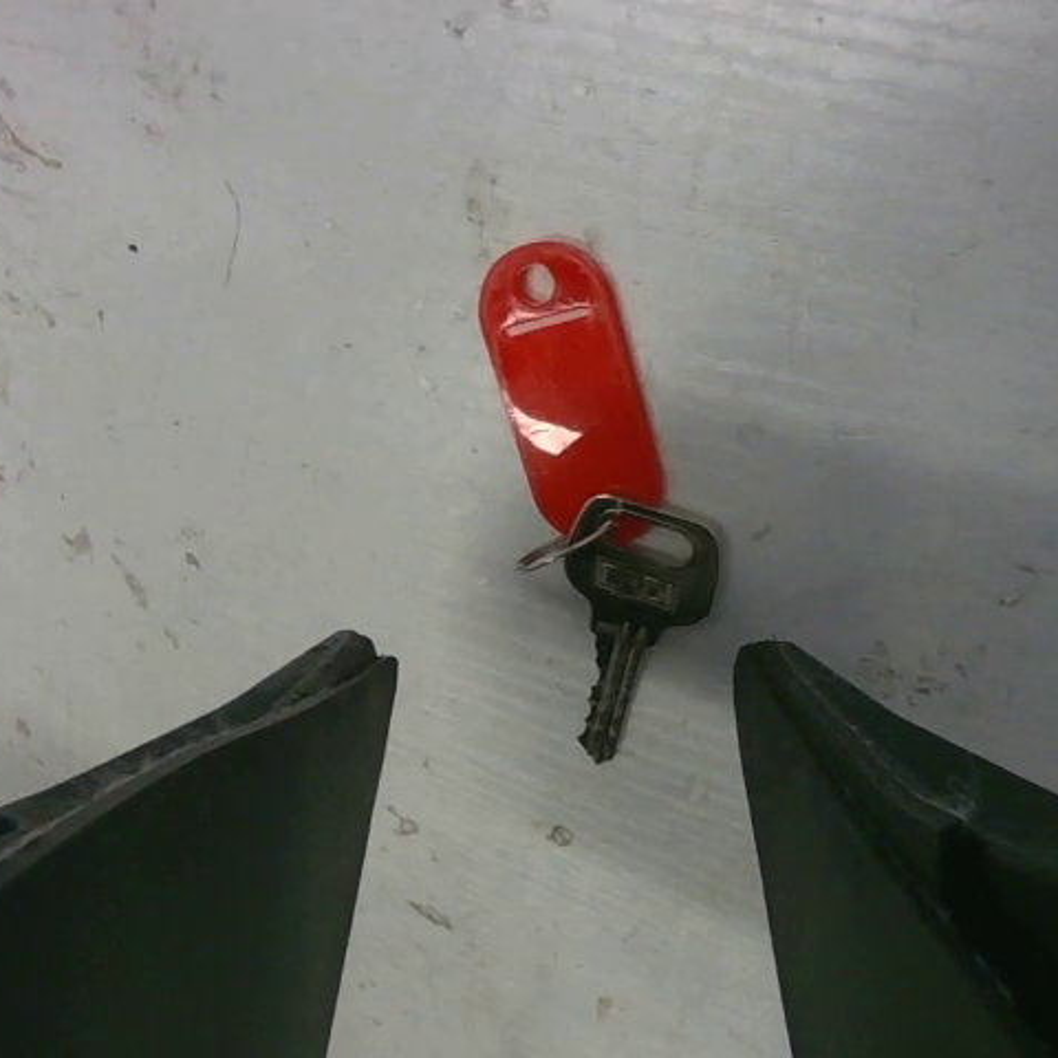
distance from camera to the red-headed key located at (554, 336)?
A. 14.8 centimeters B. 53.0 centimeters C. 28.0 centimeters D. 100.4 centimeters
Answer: A
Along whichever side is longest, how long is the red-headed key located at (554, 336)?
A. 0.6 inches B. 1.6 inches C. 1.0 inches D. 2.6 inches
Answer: B
